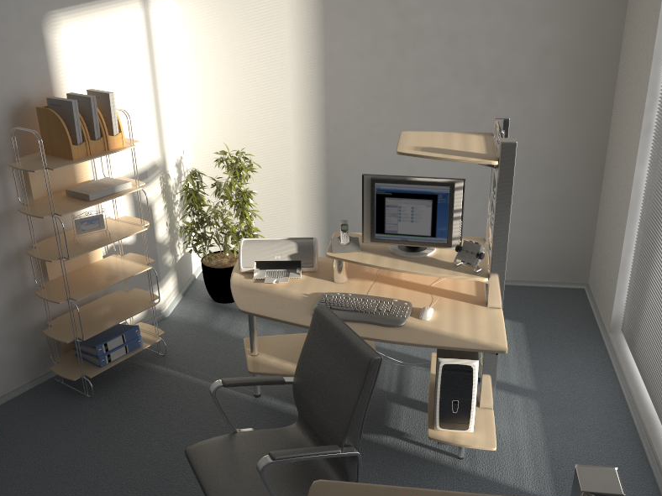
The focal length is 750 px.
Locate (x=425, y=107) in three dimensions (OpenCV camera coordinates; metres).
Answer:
(0.66, -0.97, 5.23)

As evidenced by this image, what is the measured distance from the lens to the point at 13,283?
4.19m

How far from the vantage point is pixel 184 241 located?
5.61m

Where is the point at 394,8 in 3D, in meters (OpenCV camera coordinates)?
(0.42, -1.59, 5.02)

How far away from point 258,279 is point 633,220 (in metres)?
2.28

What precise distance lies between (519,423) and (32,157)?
2.99 meters

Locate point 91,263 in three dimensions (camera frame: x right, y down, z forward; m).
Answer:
(-1.47, 0.10, 4.53)

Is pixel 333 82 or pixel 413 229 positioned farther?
pixel 333 82

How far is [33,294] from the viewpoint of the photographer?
4314 mm

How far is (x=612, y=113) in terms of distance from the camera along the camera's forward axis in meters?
5.07

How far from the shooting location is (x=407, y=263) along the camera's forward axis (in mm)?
3817

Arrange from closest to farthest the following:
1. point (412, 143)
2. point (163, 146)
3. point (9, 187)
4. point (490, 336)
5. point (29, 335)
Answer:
point (490, 336), point (412, 143), point (9, 187), point (29, 335), point (163, 146)

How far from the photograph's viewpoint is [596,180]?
5.25 meters

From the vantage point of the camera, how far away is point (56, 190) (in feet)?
13.9

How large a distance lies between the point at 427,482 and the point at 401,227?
1280 mm

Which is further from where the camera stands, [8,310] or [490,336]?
[8,310]

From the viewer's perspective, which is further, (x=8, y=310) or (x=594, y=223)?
(x=594, y=223)

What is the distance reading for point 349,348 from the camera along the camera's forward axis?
2783 millimetres

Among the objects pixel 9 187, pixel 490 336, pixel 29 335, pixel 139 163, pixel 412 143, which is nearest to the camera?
pixel 490 336

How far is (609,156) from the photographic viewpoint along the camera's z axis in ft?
16.7

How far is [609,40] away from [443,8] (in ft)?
3.57

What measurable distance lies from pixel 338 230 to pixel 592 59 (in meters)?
2.11

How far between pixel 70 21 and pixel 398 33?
83.2 inches
